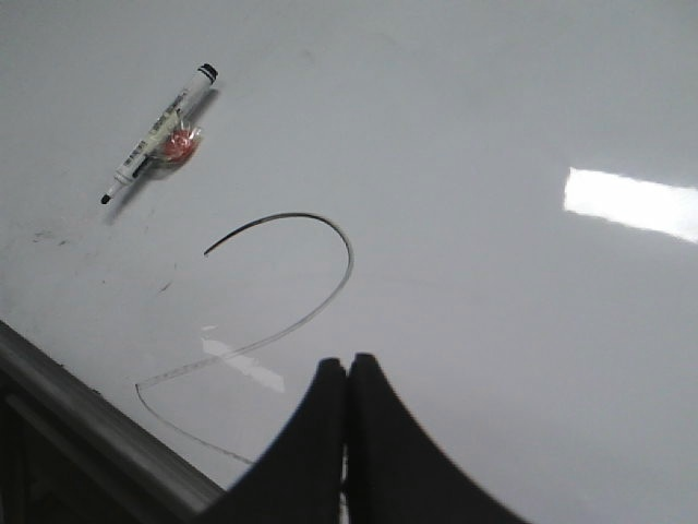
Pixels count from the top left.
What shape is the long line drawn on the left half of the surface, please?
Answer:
A curve like the number 2
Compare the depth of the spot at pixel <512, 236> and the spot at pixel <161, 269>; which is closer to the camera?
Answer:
spot at pixel <512, 236>
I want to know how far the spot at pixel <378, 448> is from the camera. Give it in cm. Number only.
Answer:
7.8
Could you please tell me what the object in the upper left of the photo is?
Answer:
It is a marker pen with a white body and a black cap.
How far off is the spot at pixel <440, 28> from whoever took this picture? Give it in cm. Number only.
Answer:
40.4
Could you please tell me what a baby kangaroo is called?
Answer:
A baby kangaroo is called a joey.
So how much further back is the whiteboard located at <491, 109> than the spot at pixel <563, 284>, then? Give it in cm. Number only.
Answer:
5.8
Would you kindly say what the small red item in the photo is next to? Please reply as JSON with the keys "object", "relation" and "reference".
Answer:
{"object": "small red item", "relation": "next to", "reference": "marker"}
